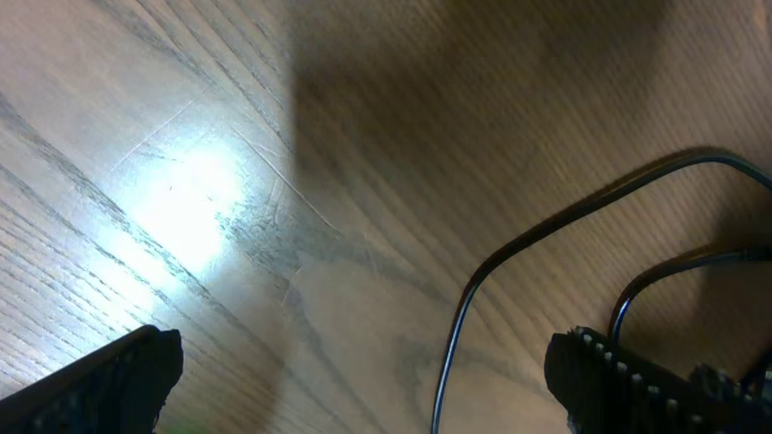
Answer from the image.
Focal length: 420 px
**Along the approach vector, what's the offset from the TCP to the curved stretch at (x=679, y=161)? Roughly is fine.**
11 cm.

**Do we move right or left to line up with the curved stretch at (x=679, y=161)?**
Right.

